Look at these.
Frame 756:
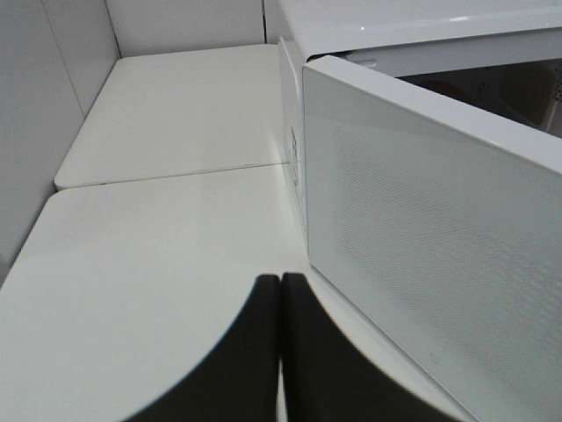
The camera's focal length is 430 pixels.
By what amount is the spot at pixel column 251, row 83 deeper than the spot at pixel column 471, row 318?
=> 64.5 cm.
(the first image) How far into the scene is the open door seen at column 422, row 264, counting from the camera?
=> 33.1 cm.
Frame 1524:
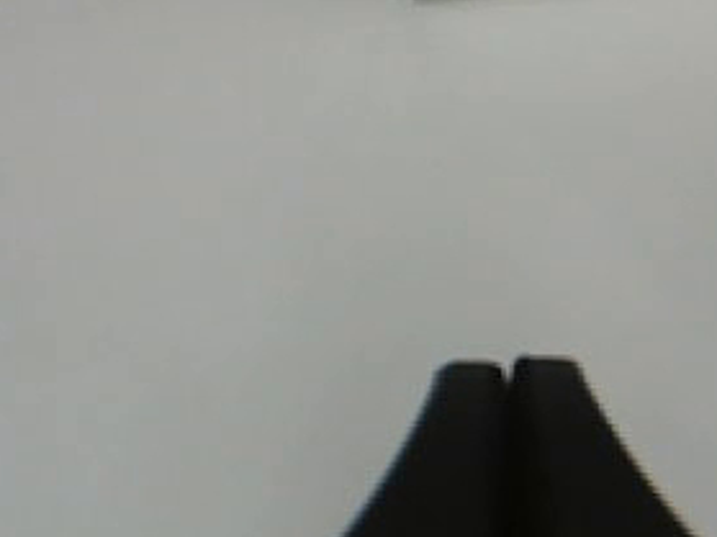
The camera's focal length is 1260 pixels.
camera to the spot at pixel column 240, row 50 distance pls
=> 47.9 cm.
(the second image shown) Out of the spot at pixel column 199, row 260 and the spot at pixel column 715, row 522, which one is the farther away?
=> The spot at pixel column 199, row 260.
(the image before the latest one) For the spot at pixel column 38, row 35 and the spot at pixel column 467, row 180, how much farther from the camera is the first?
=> 45.5 cm.
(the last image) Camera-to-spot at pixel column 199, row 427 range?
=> 39.4 cm.
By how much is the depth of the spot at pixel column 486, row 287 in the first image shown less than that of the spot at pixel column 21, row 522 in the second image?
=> 9.5 cm.
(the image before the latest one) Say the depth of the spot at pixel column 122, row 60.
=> 112.9 cm.
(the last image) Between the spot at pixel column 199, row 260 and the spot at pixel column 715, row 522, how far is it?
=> 18.2 cm.
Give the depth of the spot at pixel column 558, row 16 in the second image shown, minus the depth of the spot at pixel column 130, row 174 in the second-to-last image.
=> -21.6 cm.
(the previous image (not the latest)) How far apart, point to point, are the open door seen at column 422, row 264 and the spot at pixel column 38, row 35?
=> 71.3 cm.
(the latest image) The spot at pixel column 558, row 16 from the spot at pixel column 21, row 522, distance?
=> 25.9 cm.
